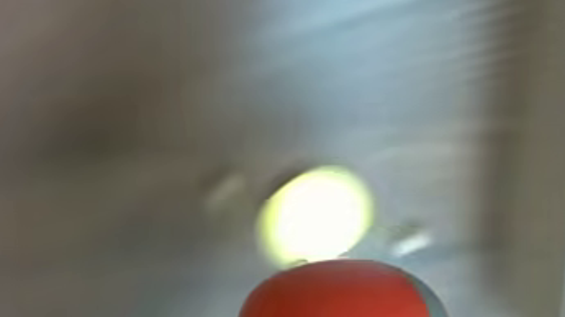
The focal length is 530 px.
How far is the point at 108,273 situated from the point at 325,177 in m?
0.131

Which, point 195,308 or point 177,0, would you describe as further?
point 195,308

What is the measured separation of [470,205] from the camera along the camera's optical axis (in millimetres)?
303

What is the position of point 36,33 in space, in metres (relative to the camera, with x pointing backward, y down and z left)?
(-0.275, -0.060, 0.117)

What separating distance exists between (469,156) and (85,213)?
213mm

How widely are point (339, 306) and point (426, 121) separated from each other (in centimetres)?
23.1

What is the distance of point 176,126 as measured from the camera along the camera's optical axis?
0.942 ft

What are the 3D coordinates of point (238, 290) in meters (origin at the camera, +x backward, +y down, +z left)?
(-0.311, 0.077, 0.025)

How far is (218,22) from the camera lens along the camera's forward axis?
0.275m

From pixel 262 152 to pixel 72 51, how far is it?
10.5 cm

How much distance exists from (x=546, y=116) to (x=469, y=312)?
13.0 centimetres

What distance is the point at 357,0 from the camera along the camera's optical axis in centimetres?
27.4

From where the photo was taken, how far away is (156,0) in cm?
27.2

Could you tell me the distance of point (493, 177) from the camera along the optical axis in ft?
0.981

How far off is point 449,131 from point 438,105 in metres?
0.017

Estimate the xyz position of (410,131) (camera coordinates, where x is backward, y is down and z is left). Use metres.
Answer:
(-0.292, -0.015, -0.072)

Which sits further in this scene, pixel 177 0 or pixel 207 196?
pixel 207 196

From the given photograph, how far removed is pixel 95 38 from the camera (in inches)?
10.86

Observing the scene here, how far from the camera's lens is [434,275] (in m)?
0.314

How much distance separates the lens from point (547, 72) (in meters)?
0.285

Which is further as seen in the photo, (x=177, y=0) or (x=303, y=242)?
(x=303, y=242)
